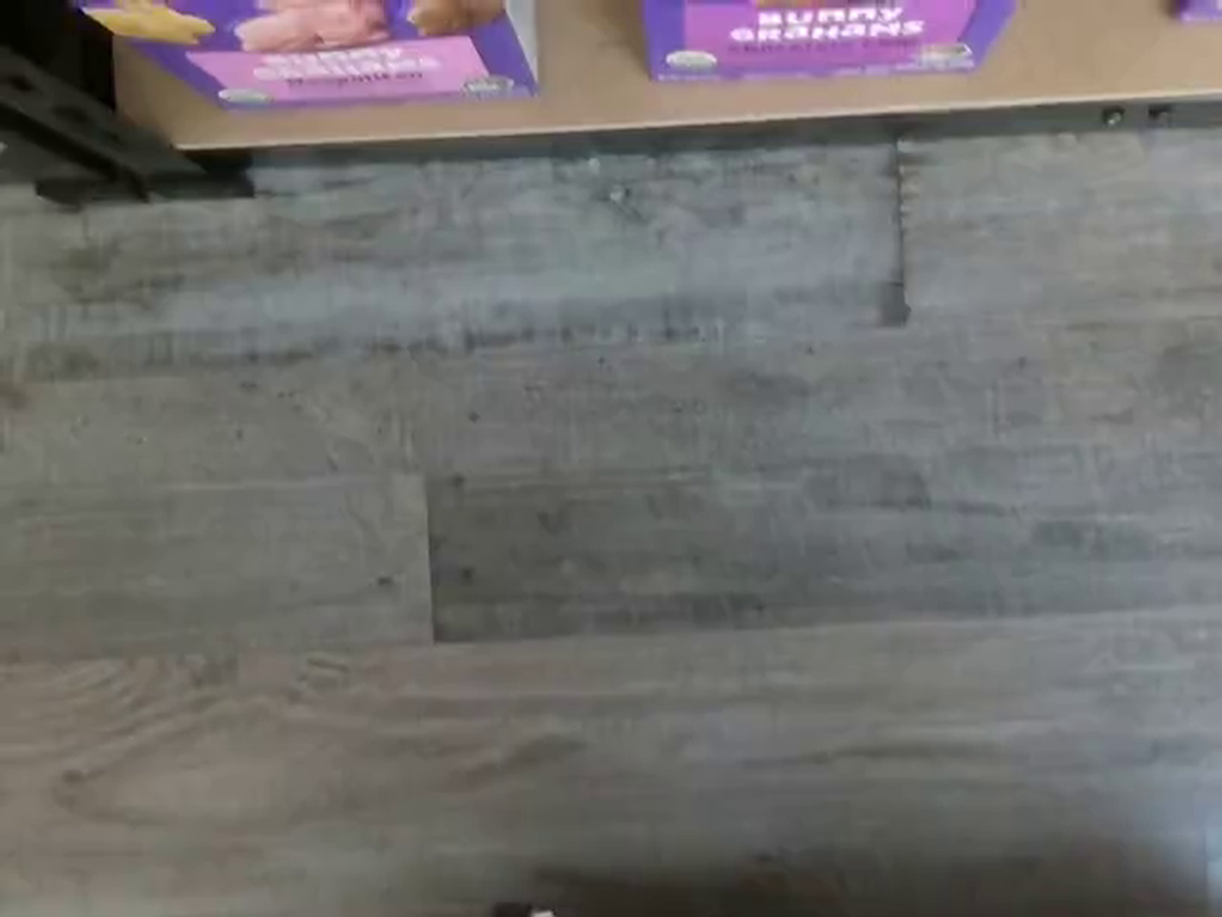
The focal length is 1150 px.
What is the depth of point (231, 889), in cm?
58.1
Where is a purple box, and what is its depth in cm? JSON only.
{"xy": [249, 52], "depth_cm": 42.3}
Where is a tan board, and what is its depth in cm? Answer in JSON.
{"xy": [1066, 48], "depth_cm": 48.6}
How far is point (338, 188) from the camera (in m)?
0.579
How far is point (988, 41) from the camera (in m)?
0.452
